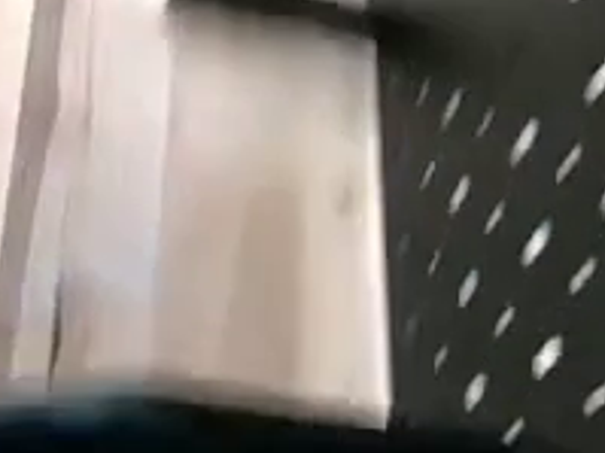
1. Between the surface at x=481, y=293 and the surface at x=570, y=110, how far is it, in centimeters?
roughly 4.7cm
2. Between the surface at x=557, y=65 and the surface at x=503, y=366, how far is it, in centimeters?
roughly 7.0cm
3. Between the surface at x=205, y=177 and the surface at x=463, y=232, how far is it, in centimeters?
roughly 7.8cm
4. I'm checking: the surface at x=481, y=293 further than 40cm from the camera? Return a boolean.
false
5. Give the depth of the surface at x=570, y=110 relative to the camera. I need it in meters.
roughly 0.232m
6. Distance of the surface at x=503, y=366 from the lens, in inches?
roughly 9.2in
